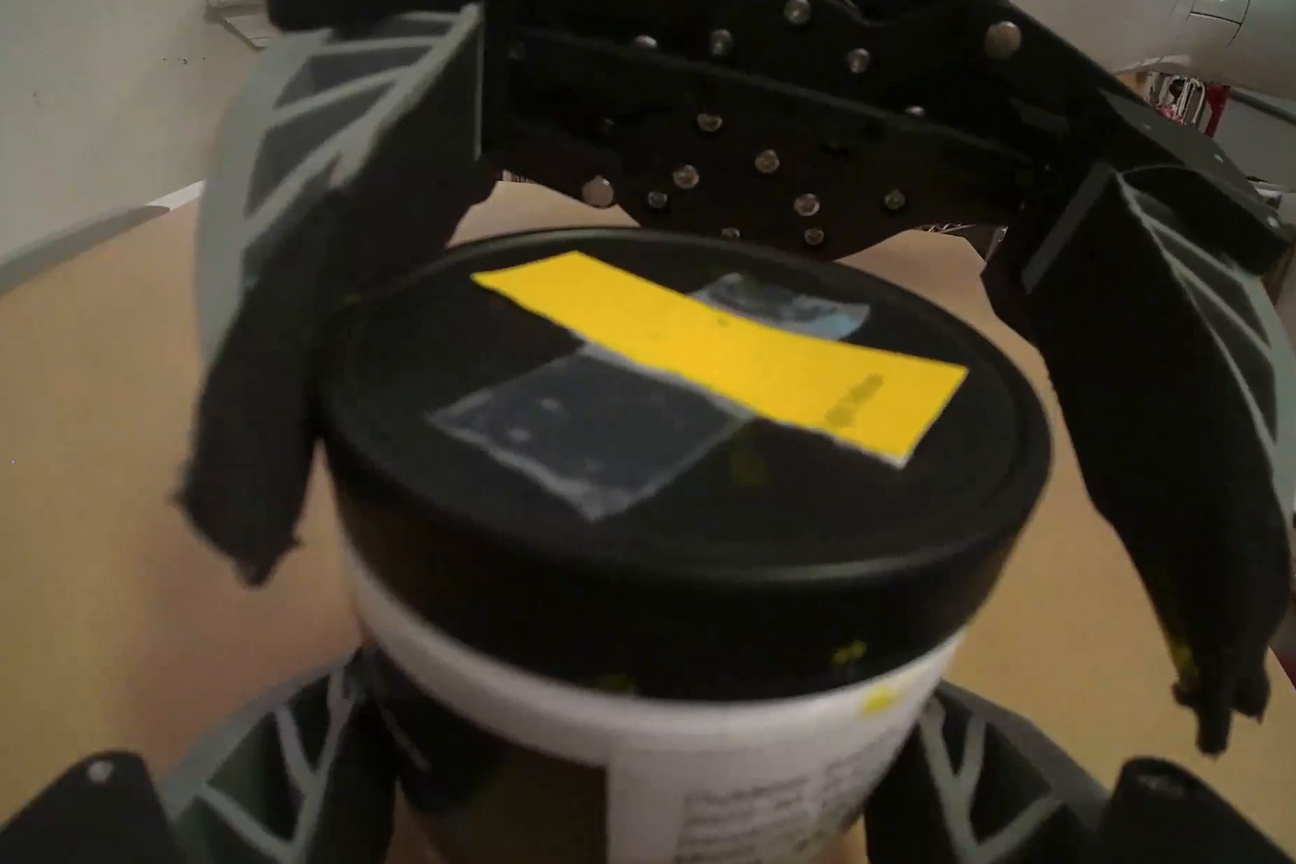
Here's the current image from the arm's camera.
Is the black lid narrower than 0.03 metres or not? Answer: No
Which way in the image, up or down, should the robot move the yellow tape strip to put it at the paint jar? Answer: Down
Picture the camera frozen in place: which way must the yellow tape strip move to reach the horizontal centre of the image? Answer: Left
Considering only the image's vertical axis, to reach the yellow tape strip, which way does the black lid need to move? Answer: Up
